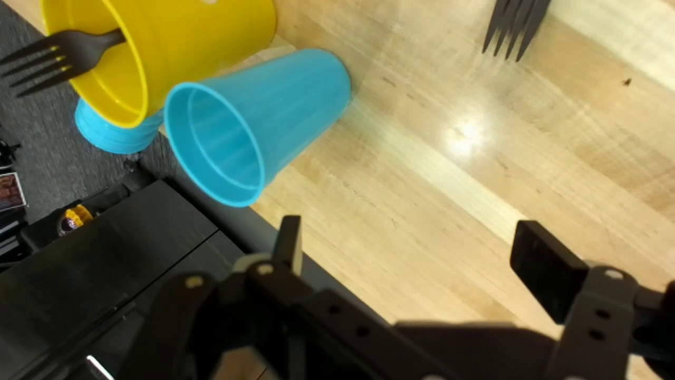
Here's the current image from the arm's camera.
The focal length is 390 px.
(1) How far back is the spot at [407, 180] relative to the yellow cup located at [211, 39], as seen by the camera?
Solution: approximately 0.066 m
(2) Need the closer of the fork located at [78, 50] and the spot at [16, 158] to the camera.
Solution: the fork located at [78, 50]
(3) i need the depth for the upright blue cup located at [290, 105]
Solution: approximately 0.222 m
(4) Give me the direct distance from the spot at [574, 244] to the fork located at [78, 50].
Solution: approximately 0.340 m
(5) How far away from the viewer does the spot at [290, 90] sit?
Solution: approximately 0.226 m
